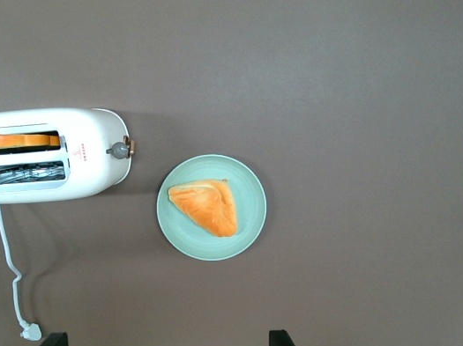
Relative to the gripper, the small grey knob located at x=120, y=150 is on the left.
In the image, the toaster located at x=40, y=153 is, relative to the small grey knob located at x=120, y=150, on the left.
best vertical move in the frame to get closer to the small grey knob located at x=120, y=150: up
